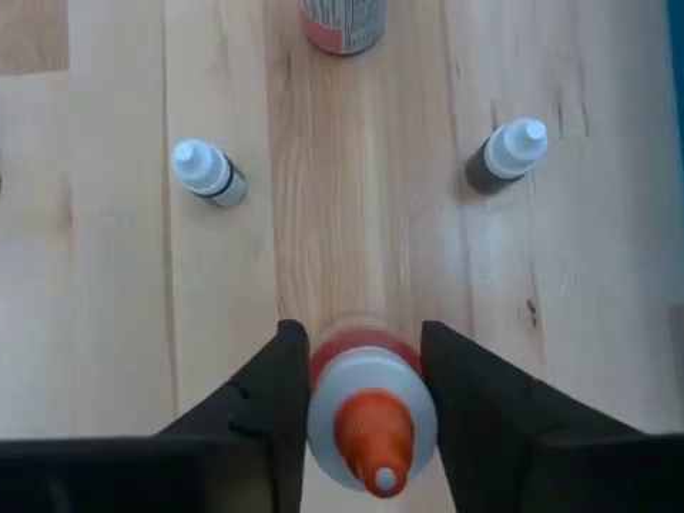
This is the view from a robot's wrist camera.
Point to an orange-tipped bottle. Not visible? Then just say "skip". (372,415)
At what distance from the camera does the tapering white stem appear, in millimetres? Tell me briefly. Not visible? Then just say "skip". skip
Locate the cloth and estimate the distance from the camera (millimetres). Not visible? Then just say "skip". skip
